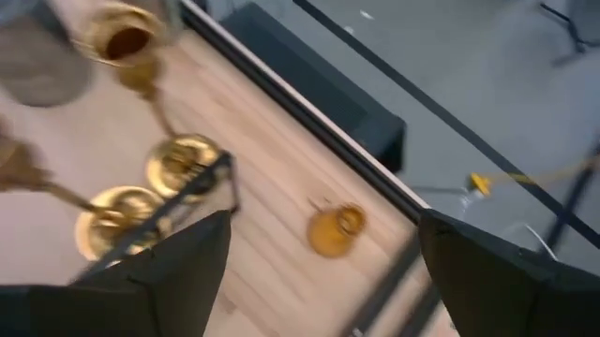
| the amber holder near [333, 230] horizontal side vs hand | right |
| axial distance tip to the amber holder near [333, 230] | 224 mm |
| wrist cam up-down from the gripper's centerline to the amber holder near [333, 230] | 143 mm down |
